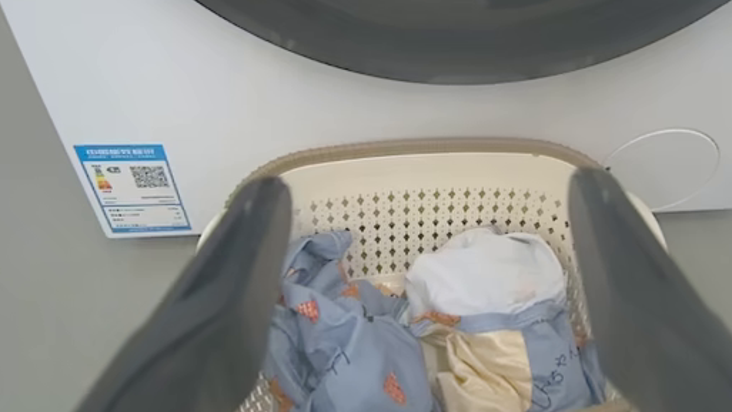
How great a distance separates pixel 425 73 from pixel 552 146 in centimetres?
13.6

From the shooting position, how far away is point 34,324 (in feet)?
2.002

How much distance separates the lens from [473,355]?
0.523 m

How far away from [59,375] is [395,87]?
12.99 inches

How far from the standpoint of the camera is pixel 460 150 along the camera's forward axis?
0.543 meters

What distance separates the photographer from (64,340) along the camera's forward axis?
1.972 feet

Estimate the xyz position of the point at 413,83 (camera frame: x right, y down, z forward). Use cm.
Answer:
(3.0, -8.0, 46.3)

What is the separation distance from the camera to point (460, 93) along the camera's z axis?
0.515 m

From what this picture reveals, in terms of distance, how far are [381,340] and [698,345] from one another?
17.04 inches

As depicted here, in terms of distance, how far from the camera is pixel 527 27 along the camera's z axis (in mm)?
425

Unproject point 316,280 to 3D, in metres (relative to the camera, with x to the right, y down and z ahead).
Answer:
(-0.036, 0.053, 0.554)

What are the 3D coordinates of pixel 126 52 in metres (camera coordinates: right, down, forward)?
(-0.160, -0.103, 0.481)

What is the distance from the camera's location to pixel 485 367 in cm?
51.4

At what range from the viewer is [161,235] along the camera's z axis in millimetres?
635

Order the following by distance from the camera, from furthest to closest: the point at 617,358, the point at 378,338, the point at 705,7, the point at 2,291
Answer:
the point at 2,291, the point at 378,338, the point at 705,7, the point at 617,358

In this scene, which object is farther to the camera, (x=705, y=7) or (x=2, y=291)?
(x=2, y=291)

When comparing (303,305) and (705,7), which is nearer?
(705,7)

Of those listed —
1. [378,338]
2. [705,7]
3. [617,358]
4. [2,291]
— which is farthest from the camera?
[2,291]

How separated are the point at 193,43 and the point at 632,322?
434 mm

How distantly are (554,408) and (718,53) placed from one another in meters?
0.276

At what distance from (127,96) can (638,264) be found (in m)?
0.477

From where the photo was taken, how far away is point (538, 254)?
55.1cm
